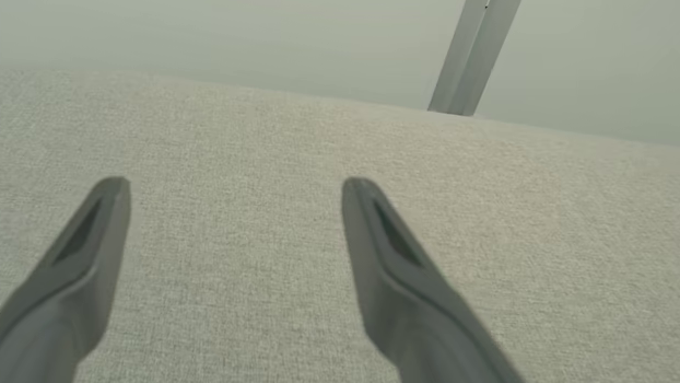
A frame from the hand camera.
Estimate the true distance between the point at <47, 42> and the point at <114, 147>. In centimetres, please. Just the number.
48.9
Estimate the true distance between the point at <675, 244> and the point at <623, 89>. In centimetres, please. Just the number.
55.9
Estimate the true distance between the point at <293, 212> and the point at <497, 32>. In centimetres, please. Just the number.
59.2
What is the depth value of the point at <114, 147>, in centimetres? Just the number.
34.3
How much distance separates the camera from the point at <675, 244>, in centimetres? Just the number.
40.3
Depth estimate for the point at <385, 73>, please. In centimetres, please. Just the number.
81.9
